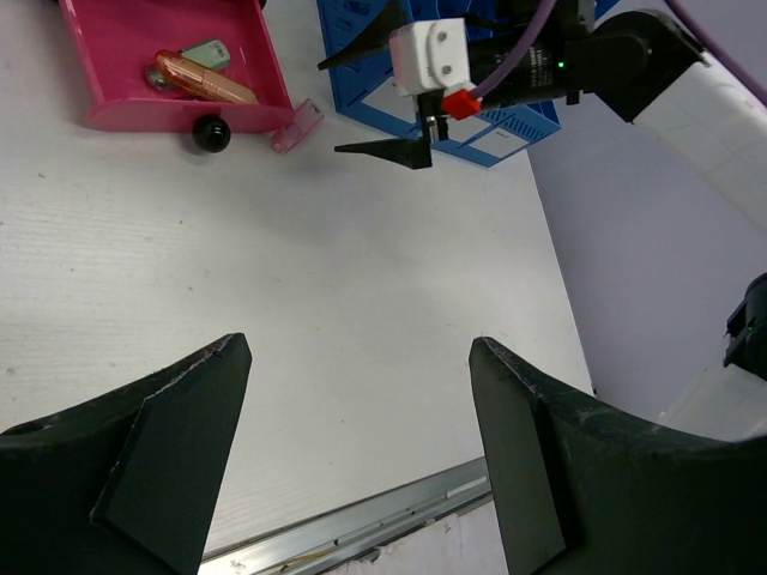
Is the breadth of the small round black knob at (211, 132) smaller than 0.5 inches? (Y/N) N
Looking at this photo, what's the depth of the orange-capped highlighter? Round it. 15 inches
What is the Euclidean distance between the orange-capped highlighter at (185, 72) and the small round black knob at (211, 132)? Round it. 2 inches
